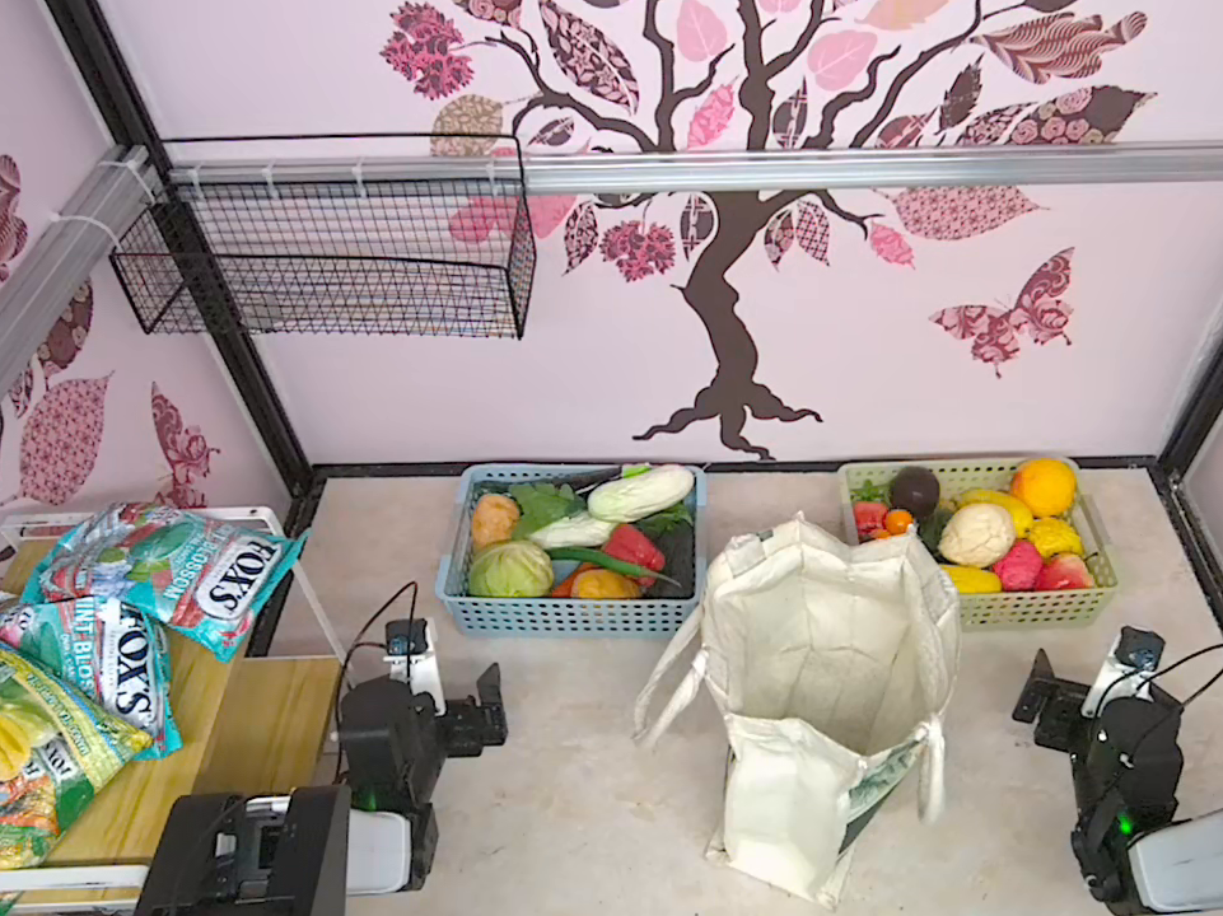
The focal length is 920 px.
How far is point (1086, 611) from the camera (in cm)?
103.9
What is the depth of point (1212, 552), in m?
1.208
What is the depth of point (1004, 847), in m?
0.912
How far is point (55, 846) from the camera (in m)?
0.559
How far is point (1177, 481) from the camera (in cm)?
127.5
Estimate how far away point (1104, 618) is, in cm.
106.1
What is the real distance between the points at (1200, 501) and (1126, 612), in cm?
27.8
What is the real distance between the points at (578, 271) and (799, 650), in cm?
49.7
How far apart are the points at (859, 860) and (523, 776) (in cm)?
35.0
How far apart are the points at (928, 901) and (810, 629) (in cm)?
29.7
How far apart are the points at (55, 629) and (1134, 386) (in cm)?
118.8
